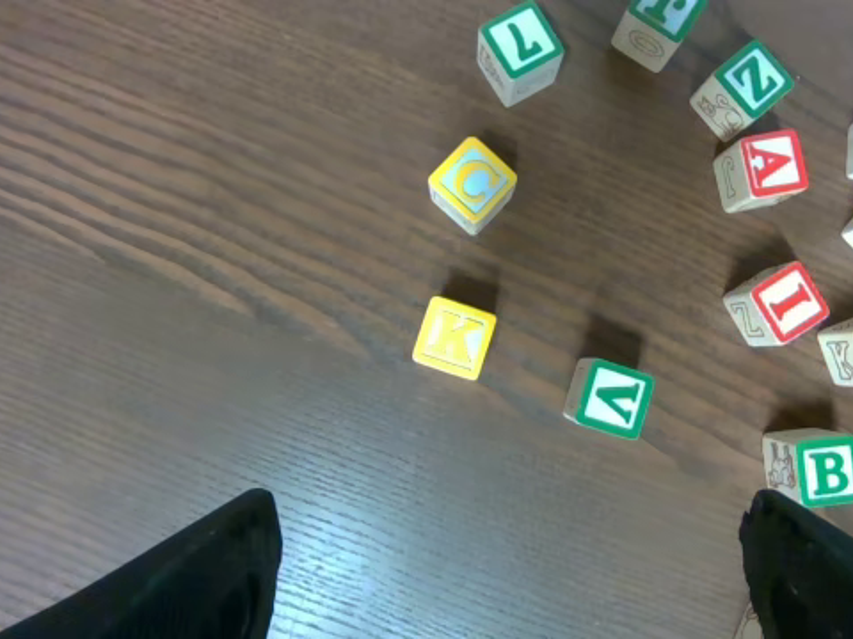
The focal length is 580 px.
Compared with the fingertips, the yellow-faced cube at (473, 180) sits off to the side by 1.5 centimetres to the left.
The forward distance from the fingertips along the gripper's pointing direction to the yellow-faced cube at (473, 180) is 18.7 centimetres.
